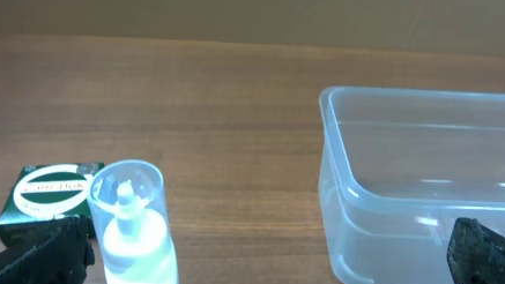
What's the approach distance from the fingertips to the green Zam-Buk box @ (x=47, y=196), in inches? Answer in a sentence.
Projected onto the approach axis, the distance from the fingertips to the green Zam-Buk box @ (x=47, y=196) comes to 5.9 in.
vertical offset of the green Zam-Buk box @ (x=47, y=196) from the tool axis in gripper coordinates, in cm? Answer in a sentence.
The gripper's vertical error to the green Zam-Buk box @ (x=47, y=196), expressed in its own frame, is 11.5 cm down.
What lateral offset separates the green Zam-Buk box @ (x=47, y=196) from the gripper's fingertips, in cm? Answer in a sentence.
Centering the tool tip on the green Zam-Buk box @ (x=47, y=196) calls for a sideways translation of 16.9 cm left.
